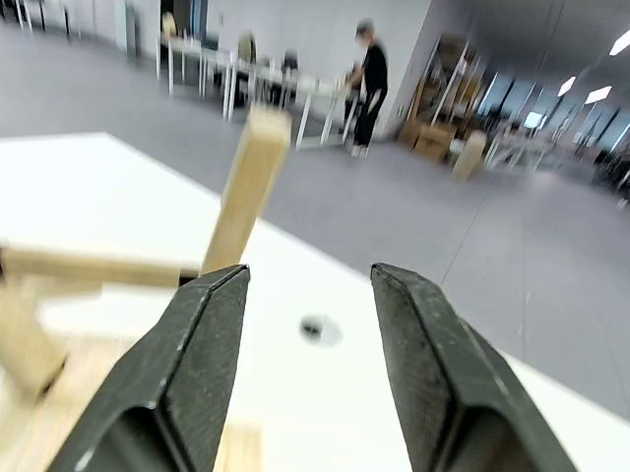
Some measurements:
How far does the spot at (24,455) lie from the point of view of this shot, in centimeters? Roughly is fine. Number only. 18
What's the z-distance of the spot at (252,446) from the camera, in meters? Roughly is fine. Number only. 0.22
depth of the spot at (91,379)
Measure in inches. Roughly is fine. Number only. 9
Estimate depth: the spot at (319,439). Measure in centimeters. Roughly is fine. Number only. 26
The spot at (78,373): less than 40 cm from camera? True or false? True
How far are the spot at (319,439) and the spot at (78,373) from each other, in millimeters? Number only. 205
